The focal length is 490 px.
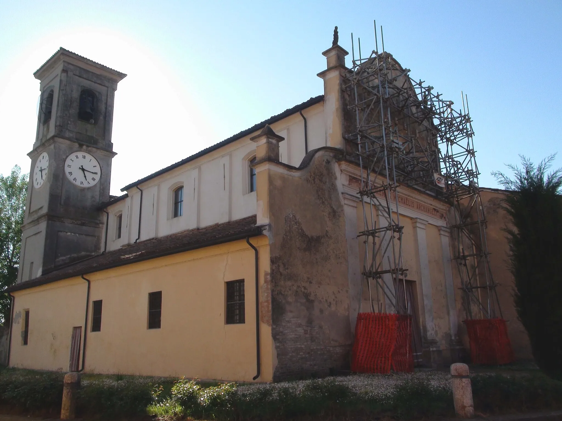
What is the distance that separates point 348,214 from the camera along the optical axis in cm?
1466

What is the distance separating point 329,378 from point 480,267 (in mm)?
12491

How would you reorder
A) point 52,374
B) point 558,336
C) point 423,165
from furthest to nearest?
1. point 423,165
2. point 52,374
3. point 558,336

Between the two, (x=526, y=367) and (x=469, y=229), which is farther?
(x=469, y=229)

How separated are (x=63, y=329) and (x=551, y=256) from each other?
17223mm

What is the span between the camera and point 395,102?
18891 mm

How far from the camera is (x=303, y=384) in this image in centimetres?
975

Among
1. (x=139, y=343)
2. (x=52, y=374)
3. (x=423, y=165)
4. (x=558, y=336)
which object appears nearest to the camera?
(x=558, y=336)

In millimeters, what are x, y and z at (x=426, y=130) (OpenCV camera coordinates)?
(6138, -3402, 20594)

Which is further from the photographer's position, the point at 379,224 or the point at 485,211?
the point at 485,211

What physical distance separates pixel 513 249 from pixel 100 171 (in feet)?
70.7

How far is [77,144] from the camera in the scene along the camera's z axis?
25406 millimetres

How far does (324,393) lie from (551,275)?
5691 millimetres

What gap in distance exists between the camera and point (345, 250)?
1409cm

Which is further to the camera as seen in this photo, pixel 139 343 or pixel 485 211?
pixel 485 211

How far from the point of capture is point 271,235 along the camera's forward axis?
11.9 metres

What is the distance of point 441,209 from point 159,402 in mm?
14865

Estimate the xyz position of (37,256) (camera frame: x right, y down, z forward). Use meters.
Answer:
(-11.88, 2.27, 23.78)

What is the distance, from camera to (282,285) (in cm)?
1180

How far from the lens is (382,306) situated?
14820 millimetres

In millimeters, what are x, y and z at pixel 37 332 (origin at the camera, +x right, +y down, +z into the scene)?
(-10417, 5200, 20828)

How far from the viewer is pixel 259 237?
1202cm

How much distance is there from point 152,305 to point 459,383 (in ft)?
33.0
